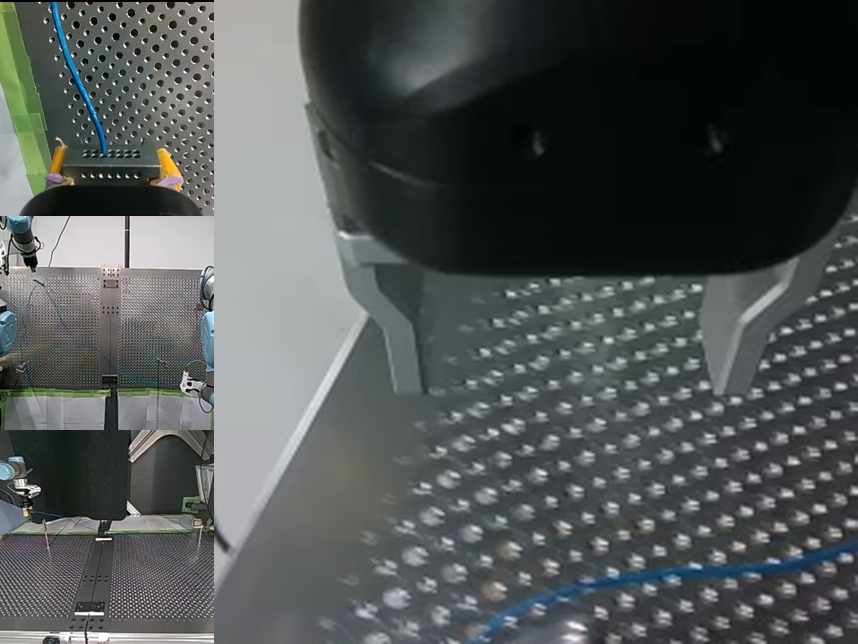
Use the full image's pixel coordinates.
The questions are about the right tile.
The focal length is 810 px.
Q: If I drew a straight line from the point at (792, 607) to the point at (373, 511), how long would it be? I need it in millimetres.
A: 212 millimetres
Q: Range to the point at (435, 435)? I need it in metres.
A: 0.392 metres
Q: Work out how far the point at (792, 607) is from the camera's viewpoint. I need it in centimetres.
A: 40.6 centimetres
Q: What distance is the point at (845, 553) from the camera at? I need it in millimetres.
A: 430 millimetres
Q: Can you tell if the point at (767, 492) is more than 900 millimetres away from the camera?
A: no
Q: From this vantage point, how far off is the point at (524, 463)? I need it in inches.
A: 15.7 inches
